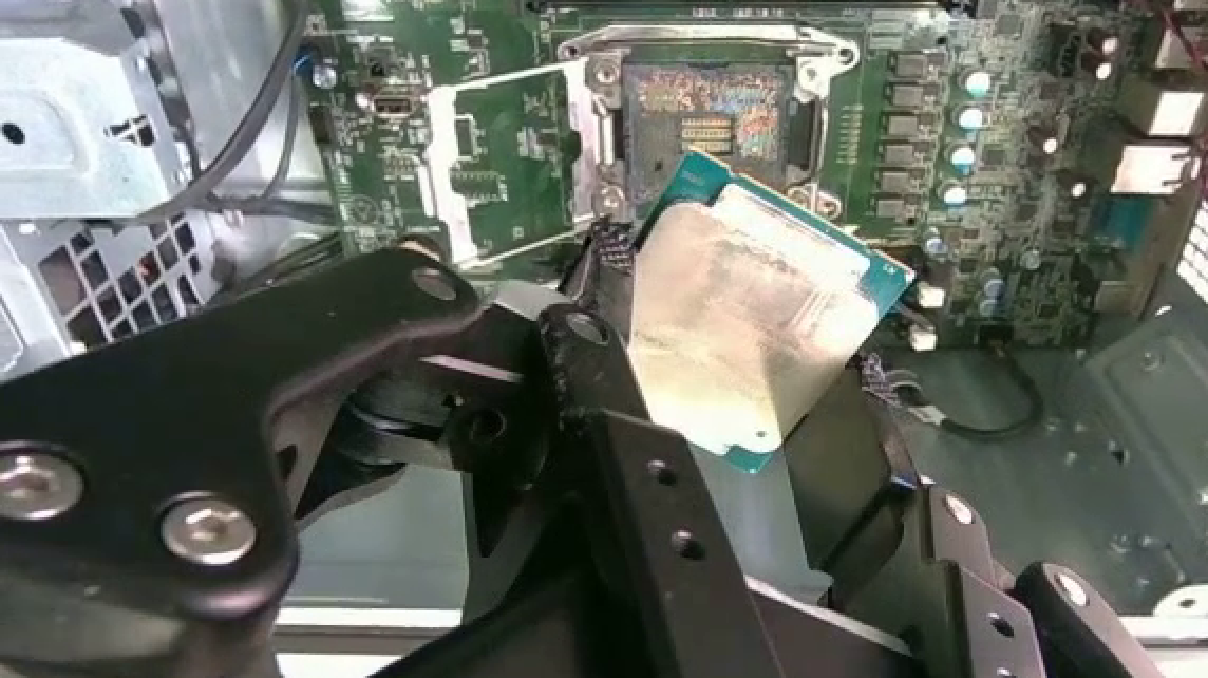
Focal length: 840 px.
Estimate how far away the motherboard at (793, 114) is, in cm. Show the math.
Real span ≈ 30.0 cm
Opposite edges: (311, 114), (1202, 114)
Apparent span = 1202 − 311 = 891 px
Distance from the camera = focal length × real span ÷ apparent span = 840 × 30.0 ÷ 891 = 28.3 cm
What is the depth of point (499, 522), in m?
0.104
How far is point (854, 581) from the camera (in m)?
0.119
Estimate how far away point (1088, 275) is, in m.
0.318
